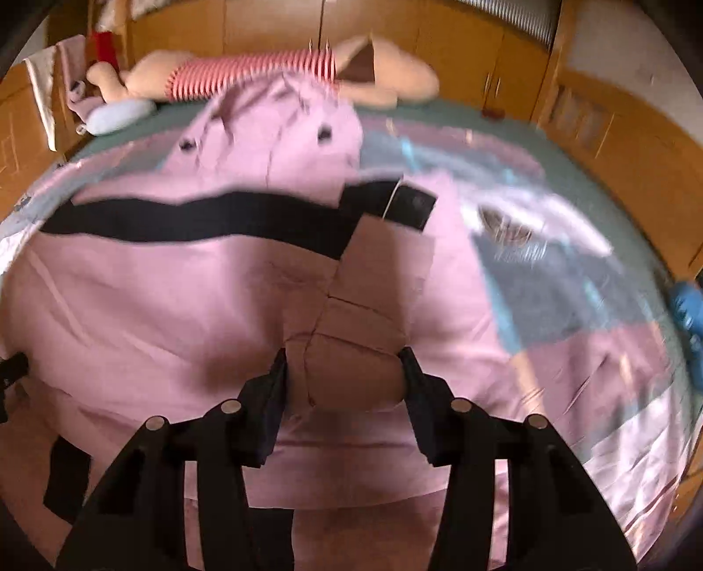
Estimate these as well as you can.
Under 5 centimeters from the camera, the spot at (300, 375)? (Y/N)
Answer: N
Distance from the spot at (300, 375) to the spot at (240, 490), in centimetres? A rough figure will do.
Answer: 6 centimeters
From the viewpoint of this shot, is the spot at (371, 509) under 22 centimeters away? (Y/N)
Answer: Y
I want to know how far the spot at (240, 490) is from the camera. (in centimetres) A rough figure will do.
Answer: 5 centimeters
